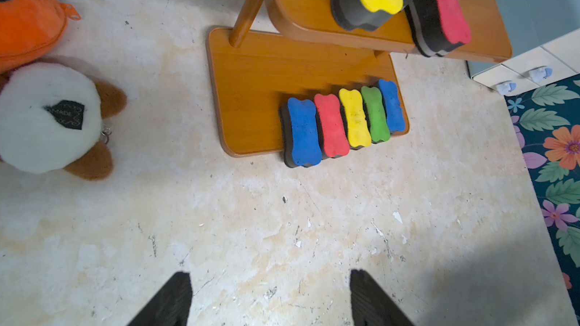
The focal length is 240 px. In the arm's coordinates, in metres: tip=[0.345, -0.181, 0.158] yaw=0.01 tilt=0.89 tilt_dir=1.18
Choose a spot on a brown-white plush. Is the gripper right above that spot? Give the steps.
Brown-white plush: pixel (36, 110)
Spot straight below the gripper: (204, 255)
Offset right in the picture ~ -0.125 m
Offset up in the picture ~ 0.089 m
Picture right, in the arm's axes = (cos(yaw), sin(yaw)) = (cos(0.01), sin(0.01)) = (1.000, 0.010)
Picture up, in the arm's axes = (-sin(yaw), cos(yaw)) = (-0.010, 1.000)
Move = offset right * picture right + offset up * picture up = -0.125 * (1.000, 0.010) + 0.089 * (-0.010, 1.000) = (-0.126, 0.088) m
Target = tip + move = (0.345, -0.181) + (-0.126, 0.088) = (0.219, -0.093) m
Length of the move = sqrt((-0.126)**2 + 0.088**2) = 0.154 m
Lined up (within 0.02 m)? 0.154 >= 0.02, so no
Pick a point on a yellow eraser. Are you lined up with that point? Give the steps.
Yellow eraser: pixel (350, 97)
Spot straight below the gripper: (204, 255)
Offset right in the picture ~ 0.157 m
Offset up in the picture ~ 0.168 m
Picture right, in the arm's axes = (cos(yaw), sin(yaw)) = (cos(0.01), sin(0.01)) = (1.000, 0.010)
Picture up, in the arm's axes = (-sin(yaw), cos(yaw)) = (-0.010, 1.000)
Move = offset right * picture right + offset up * picture up = 0.157 * (1.000, 0.010) + 0.168 * (-0.010, 1.000) = (0.155, 0.170) m
Target = tip + move = (0.345, -0.181) + (0.155, 0.170) = (0.500, -0.011) m
Length of the move = sqrt(0.155**2 + 0.170**2) = 0.230 m
Lined up (within 0.02 m)? 0.230 >= 0.02, so no
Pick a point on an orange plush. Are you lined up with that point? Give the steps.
Orange plush: pixel (1, 20)
Spot straight below the gripper: (204, 255)
Offset right in the picture ~ -0.148 m
Offset up in the picture ~ 0.135 m
Picture right, in the arm's axes = (cos(yaw), sin(yaw)) = (cos(0.01), sin(0.01)) = (1.000, 0.010)
Picture up, in the arm's axes = (-sin(yaw), cos(yaw)) = (-0.010, 1.000)
Move = offset right * picture right + offset up * picture up = -0.148 * (1.000, 0.010) + 0.135 * (-0.010, 1.000) = (-0.149, 0.134) m
Target = tip + move = (0.345, -0.181) + (-0.149, 0.134) = (0.196, -0.047) m
Length of the move = sqrt((-0.149)**2 + 0.134**2) = 0.200 m
Lined up (within 0.02 m)? 0.200 >= 0.02, so no
